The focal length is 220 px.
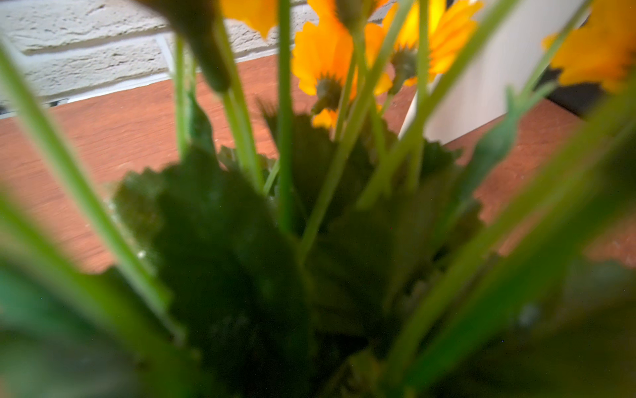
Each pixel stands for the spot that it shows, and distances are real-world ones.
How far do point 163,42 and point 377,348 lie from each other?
35.7cm

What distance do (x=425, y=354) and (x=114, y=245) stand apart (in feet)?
0.271

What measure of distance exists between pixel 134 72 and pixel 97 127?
0.124 metres

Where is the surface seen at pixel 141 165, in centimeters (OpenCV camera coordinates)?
(-12.8, -2.2, 17.1)

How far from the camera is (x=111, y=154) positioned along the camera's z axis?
0.582ft

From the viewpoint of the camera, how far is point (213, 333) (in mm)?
59

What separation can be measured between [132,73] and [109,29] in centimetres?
4.4

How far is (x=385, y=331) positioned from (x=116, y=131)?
24.5 centimetres

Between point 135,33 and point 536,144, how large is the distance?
1.351 ft

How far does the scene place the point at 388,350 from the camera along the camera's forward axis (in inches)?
2.53

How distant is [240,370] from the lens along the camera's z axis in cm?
6.1

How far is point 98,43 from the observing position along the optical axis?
24.6cm

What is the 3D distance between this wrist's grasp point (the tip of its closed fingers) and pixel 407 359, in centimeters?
4.5

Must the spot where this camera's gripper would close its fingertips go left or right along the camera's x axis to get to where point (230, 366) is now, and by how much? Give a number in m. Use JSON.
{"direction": "left", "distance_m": 0.021}

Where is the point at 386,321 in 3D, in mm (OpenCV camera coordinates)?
(23, 35, 66)

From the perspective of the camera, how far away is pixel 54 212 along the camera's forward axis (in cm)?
14.7

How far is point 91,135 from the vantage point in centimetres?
18.9

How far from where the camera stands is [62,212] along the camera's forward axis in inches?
5.79

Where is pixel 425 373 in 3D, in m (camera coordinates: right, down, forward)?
(0.030, 0.042, 0.056)

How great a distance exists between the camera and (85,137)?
0.617 feet
